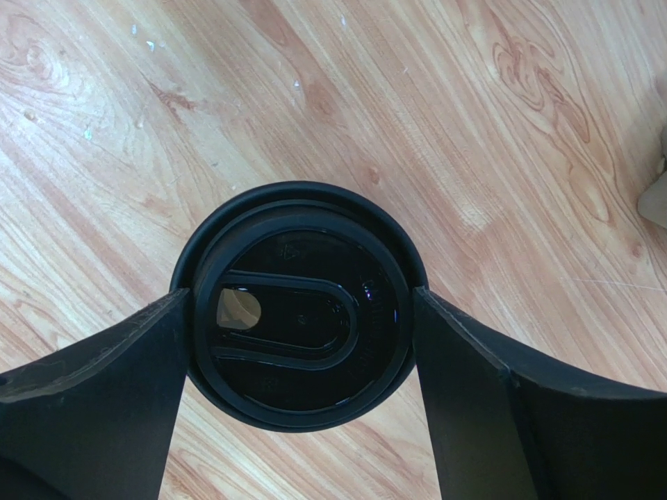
Of the pair point (404, 215) and point (46, 139), the one farther out is point (404, 215).
A straight line from point (88, 246) to point (164, 38) would be 0.11 m long.
Looking at point (388, 28) and point (22, 447), the one further back is point (388, 28).
Along the camera's viewing axis, point (88, 246) is 0.22 m out.
In camera coordinates, point (164, 38) has a depth of 0.21 m.
The photo places point (557, 129) at a depth of 0.27 m.
